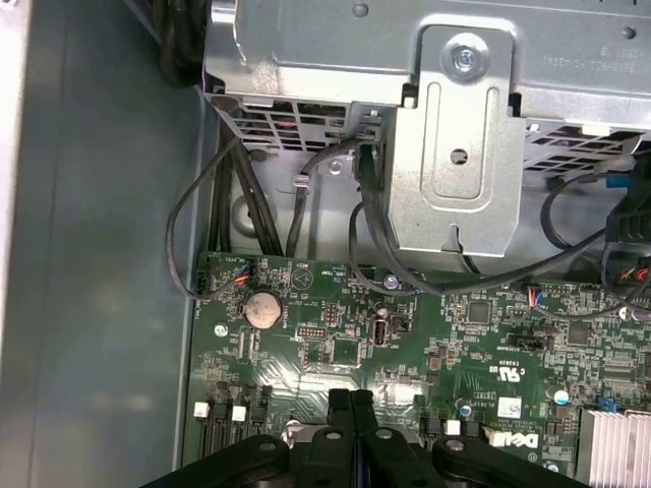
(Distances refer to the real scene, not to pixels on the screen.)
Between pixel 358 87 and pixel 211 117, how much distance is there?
110mm

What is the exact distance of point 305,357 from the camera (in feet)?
0.757

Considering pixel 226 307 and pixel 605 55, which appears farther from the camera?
pixel 226 307

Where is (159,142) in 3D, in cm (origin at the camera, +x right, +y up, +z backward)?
(-7.0, 4.5, -17.2)

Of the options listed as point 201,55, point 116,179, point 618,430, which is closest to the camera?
point 116,179

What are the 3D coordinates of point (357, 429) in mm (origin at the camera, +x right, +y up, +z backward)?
(10, -53, -118)

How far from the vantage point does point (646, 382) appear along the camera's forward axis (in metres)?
0.229

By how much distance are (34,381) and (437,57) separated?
16.3cm

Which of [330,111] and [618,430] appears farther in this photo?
[618,430]

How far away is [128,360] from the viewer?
162 mm

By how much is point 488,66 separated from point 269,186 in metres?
0.141

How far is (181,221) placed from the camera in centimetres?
20.7

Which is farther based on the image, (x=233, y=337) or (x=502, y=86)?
(x=233, y=337)

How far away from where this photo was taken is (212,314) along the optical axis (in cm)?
23.1

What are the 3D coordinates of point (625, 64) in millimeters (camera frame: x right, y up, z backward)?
(113, 69, -149)

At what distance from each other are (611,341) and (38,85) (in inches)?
11.19

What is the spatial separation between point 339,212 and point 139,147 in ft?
0.398

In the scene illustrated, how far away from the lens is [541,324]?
229 mm

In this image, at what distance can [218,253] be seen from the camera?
23.2 cm

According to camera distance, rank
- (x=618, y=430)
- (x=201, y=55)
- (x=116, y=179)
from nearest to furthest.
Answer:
(x=116, y=179) → (x=201, y=55) → (x=618, y=430)

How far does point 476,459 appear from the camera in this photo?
10.2 centimetres

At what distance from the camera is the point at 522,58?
149mm

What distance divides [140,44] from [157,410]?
16.3 cm
